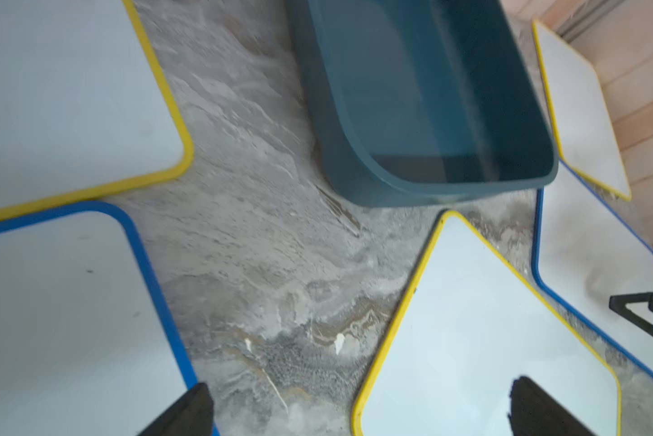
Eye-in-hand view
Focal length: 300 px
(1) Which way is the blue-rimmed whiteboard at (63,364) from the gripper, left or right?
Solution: left
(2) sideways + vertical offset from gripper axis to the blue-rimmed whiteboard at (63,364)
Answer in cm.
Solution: left by 14.5 centimeters, down by 3.7 centimeters
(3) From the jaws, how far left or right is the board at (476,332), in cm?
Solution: right by 10.5 centimeters
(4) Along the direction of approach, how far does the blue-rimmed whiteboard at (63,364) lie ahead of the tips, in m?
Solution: 0.039 meters
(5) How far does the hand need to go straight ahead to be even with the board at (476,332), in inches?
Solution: 5.6 inches
